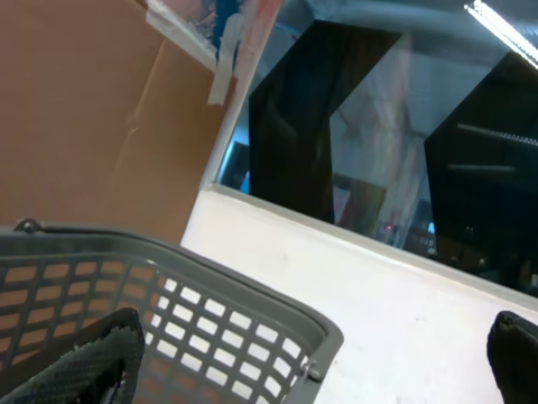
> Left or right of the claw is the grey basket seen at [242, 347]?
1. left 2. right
1
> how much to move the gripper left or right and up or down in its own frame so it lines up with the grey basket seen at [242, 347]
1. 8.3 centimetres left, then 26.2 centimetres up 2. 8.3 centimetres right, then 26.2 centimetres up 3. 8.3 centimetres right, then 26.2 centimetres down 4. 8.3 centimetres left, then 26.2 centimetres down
4
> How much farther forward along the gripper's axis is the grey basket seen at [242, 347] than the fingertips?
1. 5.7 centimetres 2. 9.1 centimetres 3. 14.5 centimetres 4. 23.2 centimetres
4
